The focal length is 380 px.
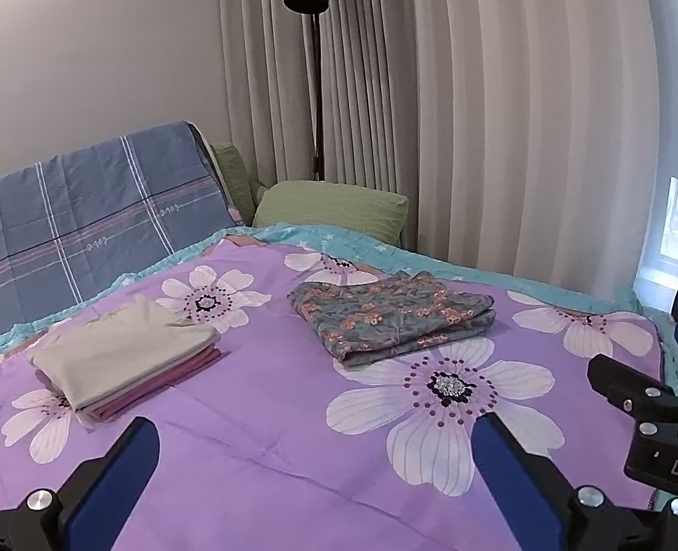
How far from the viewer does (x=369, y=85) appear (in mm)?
1071

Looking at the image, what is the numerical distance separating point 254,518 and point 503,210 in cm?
99.8

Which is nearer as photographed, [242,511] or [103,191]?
[242,511]

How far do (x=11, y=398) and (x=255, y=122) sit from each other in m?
1.372

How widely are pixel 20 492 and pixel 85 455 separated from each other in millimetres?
92

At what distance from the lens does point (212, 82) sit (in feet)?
4.838

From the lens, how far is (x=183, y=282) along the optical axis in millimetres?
758

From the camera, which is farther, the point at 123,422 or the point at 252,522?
the point at 123,422

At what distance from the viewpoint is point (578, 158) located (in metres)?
0.780

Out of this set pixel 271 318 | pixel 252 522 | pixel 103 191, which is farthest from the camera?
pixel 103 191

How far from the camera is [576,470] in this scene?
257 mm

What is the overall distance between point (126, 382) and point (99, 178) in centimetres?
91.8

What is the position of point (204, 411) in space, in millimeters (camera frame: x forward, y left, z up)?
(363, 142, -142)

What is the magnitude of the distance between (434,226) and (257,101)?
890mm

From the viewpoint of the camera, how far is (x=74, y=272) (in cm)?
86.6

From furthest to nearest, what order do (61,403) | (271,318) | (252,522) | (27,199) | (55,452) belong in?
(27,199)
(271,318)
(61,403)
(55,452)
(252,522)

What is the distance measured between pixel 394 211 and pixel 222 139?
3.212 ft

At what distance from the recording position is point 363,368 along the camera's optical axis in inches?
16.04

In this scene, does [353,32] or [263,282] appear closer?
[263,282]

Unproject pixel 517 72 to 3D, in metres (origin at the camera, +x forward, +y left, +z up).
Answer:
(0.836, -0.483, 0.557)

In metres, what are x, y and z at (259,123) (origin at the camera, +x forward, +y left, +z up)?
(1.473, 0.324, 0.639)

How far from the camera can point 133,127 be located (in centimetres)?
122.3

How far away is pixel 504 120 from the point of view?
0.904m
